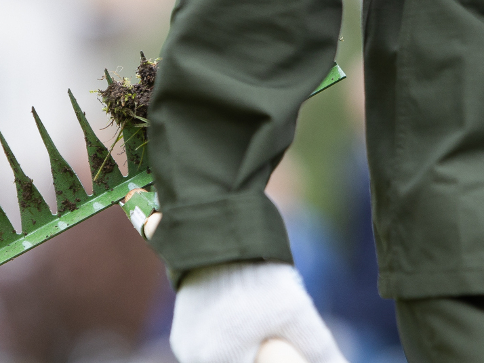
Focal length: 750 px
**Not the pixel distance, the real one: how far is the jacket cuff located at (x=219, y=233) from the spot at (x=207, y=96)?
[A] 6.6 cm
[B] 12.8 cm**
[B]

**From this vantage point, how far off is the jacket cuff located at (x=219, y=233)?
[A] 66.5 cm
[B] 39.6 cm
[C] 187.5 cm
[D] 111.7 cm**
[A]

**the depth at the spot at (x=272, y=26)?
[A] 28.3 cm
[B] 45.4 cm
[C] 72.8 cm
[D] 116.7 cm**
[C]

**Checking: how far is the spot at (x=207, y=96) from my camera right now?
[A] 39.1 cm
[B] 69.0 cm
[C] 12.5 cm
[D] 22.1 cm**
[B]

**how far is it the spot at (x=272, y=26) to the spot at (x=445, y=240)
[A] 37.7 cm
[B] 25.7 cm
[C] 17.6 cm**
[B]

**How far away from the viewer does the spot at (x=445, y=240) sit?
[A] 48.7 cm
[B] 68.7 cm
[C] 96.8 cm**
[B]

